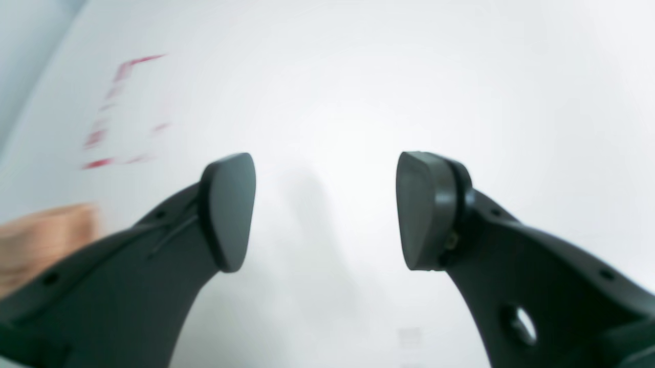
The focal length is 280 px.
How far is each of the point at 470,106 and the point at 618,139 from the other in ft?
0.333

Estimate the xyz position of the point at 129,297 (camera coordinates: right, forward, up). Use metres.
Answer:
(-0.046, 0.062, -0.025)

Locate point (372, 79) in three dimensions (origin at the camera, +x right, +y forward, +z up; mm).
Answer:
(37, 262, 101)

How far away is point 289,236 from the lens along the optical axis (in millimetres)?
214

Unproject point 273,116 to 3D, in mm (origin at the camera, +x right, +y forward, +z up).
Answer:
(-58, 270, 69)

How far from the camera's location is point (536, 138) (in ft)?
0.681

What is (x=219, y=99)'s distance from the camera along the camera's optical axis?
294 mm

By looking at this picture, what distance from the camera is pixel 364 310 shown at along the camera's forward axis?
0.595 feet

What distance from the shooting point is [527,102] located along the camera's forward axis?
0.722 ft

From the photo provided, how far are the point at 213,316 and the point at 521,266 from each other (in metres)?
0.199

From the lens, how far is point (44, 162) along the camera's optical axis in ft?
1.012

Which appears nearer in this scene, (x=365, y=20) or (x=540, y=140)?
(x=540, y=140)

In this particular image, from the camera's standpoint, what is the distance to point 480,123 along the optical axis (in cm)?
22.1

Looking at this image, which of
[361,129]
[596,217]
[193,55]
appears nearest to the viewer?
[596,217]

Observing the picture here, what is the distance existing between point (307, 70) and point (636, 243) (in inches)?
11.35

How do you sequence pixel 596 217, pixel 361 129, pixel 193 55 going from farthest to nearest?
1. pixel 193 55
2. pixel 361 129
3. pixel 596 217

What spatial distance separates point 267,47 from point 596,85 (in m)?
0.306

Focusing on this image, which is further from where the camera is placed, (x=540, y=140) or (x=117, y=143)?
(x=117, y=143)

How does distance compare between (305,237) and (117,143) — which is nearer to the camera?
(305,237)

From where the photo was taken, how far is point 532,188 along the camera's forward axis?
7.61 inches

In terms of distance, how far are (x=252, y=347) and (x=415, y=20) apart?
0.320 meters

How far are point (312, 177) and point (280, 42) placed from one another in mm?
178

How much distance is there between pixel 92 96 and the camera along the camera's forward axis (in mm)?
347
